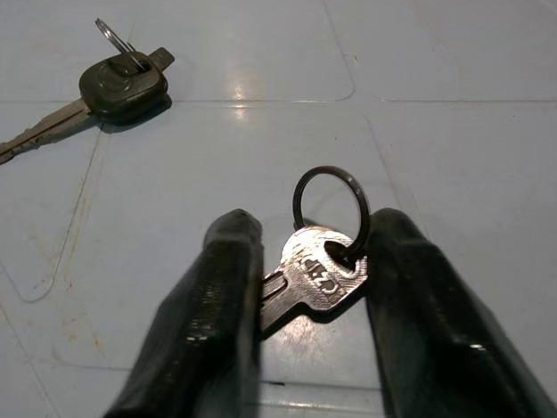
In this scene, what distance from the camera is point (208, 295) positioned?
69 mm

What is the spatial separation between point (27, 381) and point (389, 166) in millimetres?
121

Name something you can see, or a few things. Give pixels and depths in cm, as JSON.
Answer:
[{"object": "silver key", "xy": [319, 278], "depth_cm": 9.8}]

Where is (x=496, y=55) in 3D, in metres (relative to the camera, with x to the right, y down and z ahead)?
(0.101, -0.071, 0.166)

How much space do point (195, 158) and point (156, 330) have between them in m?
0.074

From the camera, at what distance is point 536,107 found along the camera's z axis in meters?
0.143

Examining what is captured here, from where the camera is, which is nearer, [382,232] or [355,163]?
[382,232]

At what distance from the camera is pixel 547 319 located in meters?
0.093

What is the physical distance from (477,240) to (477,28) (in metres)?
0.131

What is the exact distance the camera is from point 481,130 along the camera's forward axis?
0.137 m

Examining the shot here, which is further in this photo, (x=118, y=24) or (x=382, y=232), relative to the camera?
(x=118, y=24)

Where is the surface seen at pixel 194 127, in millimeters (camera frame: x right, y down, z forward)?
(-34, -33, 143)

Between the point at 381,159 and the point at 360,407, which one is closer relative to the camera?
the point at 360,407

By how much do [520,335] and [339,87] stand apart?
0.367 ft

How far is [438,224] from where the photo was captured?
110 millimetres

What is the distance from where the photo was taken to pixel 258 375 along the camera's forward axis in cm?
8.7

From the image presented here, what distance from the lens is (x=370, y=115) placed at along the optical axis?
14.4 cm

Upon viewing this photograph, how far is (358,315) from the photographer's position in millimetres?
95
